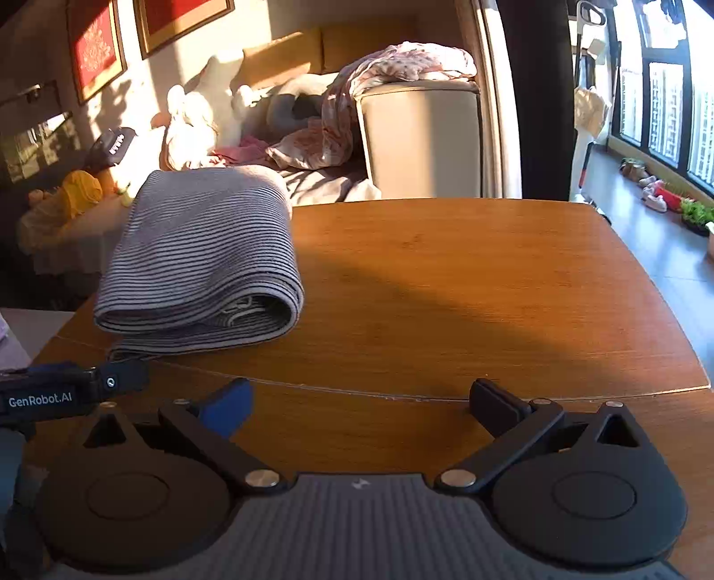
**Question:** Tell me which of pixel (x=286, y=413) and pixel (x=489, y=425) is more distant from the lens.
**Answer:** pixel (x=286, y=413)

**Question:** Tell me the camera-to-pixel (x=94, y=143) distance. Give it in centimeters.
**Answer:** 137.6

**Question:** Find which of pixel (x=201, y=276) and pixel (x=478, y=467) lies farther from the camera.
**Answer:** pixel (x=201, y=276)

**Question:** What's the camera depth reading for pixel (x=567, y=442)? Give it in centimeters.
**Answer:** 7.3

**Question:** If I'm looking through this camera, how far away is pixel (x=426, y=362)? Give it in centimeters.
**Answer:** 17.8

